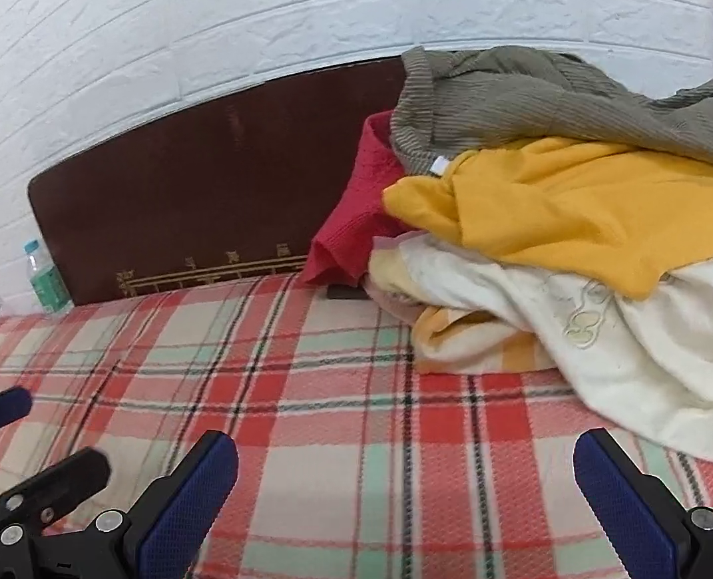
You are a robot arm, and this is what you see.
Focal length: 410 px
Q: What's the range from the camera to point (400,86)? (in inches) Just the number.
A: 15.6
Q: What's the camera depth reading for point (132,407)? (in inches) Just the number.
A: 14.9
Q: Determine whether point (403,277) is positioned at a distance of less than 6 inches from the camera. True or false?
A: false
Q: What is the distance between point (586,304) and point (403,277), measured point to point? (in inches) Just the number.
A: 5.9
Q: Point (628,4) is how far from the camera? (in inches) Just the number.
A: 14.2
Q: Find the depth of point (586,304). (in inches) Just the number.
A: 10.6
